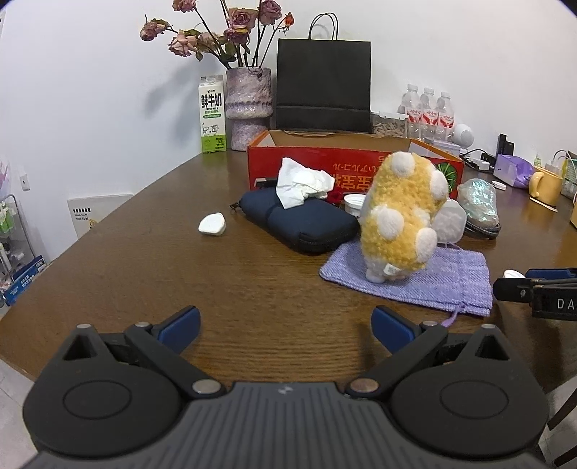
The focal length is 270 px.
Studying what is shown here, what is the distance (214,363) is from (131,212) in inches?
11.96

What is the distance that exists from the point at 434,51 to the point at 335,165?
715 millimetres

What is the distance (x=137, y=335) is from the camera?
82 millimetres

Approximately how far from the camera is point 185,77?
2.362 feet

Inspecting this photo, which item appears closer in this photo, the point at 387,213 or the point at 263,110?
the point at 387,213

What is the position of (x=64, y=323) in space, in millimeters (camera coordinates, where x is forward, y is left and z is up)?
(154, 178, -66)

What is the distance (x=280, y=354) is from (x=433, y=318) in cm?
11.1

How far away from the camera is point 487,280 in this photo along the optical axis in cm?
17.6

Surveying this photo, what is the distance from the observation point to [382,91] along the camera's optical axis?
711 mm

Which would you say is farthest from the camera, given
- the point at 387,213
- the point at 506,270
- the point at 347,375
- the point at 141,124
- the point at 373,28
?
the point at 141,124

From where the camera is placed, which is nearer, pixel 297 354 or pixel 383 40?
pixel 297 354

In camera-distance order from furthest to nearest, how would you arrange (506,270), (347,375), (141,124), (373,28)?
(141,124), (373,28), (506,270), (347,375)

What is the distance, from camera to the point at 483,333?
0.08m

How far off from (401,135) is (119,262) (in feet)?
2.42

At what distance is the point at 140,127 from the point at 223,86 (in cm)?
36.5

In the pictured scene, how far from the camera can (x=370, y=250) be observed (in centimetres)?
18.3

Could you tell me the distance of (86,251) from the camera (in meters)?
0.25

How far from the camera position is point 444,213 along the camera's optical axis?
24.4 centimetres

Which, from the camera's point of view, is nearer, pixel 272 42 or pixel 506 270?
pixel 506 270

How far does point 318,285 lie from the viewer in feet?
0.68

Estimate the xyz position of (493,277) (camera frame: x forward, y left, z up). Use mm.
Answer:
(205, -202, -35)

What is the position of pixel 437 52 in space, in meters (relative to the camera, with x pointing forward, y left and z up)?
(0.613, -0.496, 0.621)

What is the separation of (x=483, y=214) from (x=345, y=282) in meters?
0.22
